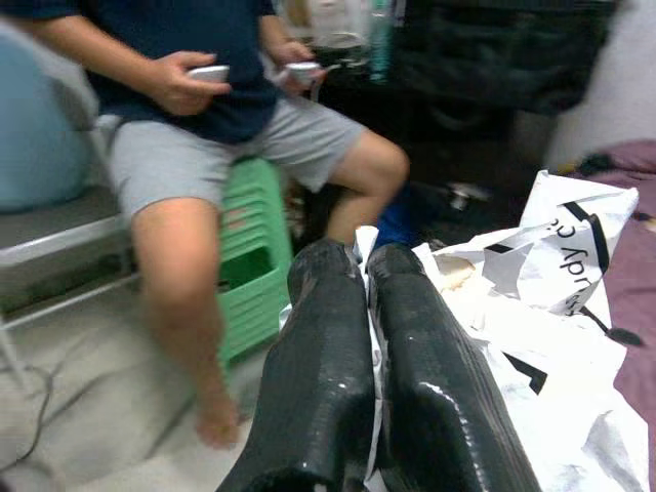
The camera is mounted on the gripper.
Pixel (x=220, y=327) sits 734 mm from the camera.
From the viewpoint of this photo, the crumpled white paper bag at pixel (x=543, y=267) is 115 mm away.
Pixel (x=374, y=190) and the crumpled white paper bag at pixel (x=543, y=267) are 842 mm apart.
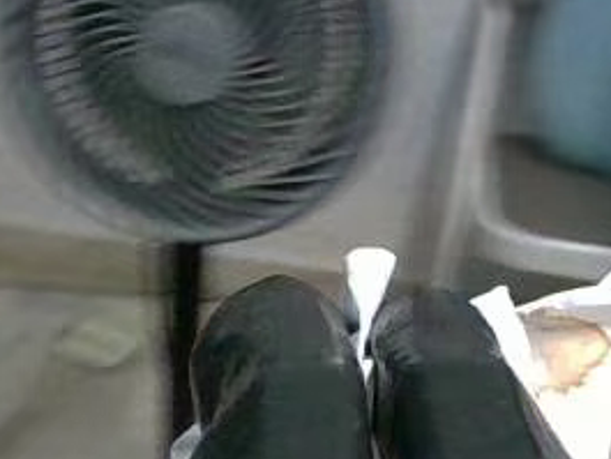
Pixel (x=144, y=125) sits 612 mm from the camera.
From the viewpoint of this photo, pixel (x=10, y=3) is 578 mm away.
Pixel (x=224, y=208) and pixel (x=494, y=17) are 713 mm apart.
